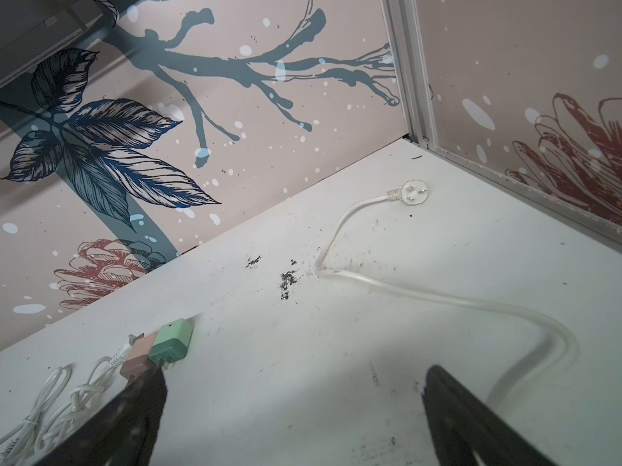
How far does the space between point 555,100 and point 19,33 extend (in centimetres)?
55.1

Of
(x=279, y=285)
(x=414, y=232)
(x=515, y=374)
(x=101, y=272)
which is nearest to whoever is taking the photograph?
(x=515, y=374)

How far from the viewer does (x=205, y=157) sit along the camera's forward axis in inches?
19.76

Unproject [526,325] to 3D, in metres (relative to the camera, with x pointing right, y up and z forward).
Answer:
(0.167, -0.067, 0.215)

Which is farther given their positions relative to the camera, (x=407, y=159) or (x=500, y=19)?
(x=407, y=159)

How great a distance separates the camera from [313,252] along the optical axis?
381 millimetres

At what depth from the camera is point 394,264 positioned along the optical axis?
1.011ft

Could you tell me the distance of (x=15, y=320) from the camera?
570 millimetres

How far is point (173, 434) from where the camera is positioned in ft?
0.86

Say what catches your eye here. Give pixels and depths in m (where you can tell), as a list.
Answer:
- white wall plug (413, 192): 0.359 m
- loose white cable (448, 300)

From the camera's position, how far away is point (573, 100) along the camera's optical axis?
263 mm

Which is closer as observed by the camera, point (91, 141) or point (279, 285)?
point (279, 285)

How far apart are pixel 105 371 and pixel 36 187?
0.36 meters

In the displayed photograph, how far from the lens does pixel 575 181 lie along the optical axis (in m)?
0.31

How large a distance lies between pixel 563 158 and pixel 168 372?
519mm

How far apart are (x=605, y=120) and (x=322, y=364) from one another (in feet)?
1.08

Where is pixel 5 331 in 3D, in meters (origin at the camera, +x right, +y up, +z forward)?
(-0.723, -0.218, 0.576)

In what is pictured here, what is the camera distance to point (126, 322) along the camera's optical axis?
448 mm
